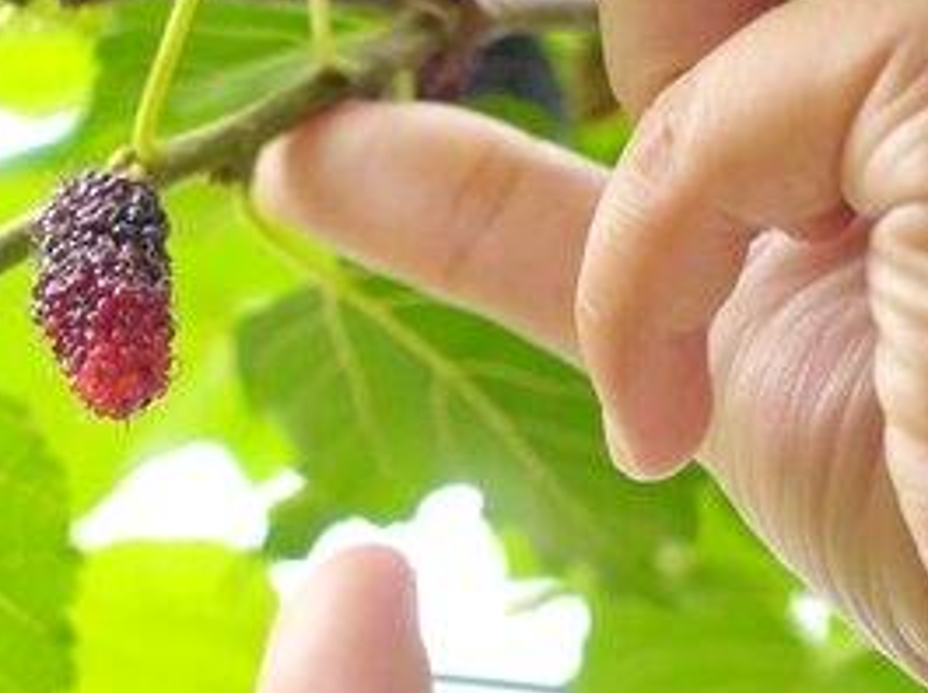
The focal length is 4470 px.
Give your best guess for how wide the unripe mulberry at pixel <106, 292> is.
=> 1.3 cm
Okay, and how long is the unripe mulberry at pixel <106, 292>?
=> 2.3 cm
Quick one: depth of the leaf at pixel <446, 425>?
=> 54.8 cm
